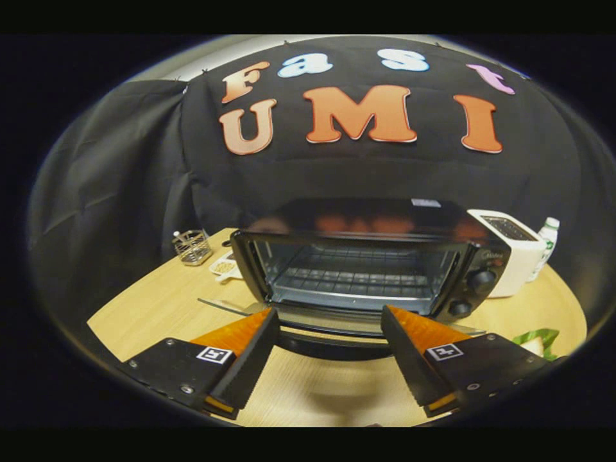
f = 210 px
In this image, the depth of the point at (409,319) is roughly 11.1 cm.
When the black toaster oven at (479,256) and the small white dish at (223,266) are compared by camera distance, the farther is the small white dish.
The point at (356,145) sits 58.3 cm from the camera.
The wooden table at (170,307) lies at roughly 37.5 cm from the camera.
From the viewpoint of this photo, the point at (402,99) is 45.0 cm away.
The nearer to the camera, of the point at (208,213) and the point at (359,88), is the point at (359,88).
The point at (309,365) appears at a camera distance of 24.2 cm.
